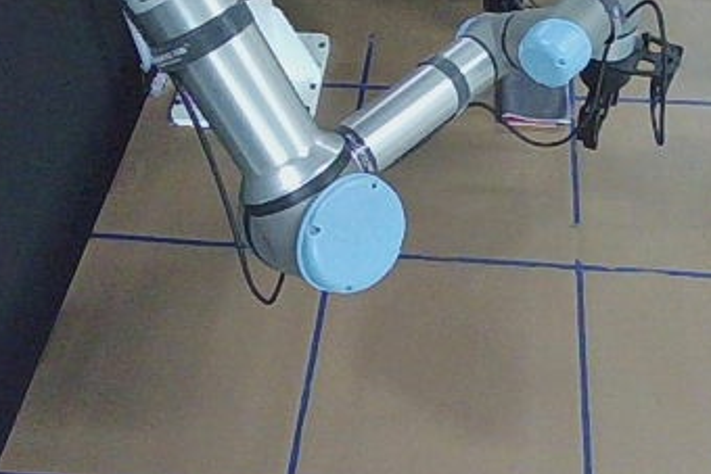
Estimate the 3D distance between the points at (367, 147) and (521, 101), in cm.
61.5
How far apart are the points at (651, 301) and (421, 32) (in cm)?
75.6
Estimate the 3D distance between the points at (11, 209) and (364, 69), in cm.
68.0
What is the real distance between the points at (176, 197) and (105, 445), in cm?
45.1
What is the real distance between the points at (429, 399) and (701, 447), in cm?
38.1
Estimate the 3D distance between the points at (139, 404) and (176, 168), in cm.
45.3
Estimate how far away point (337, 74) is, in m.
1.51
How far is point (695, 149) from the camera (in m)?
1.39
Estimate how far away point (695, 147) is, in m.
1.39
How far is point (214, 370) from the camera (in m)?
1.13
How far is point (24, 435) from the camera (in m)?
1.07
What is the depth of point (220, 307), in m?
1.19
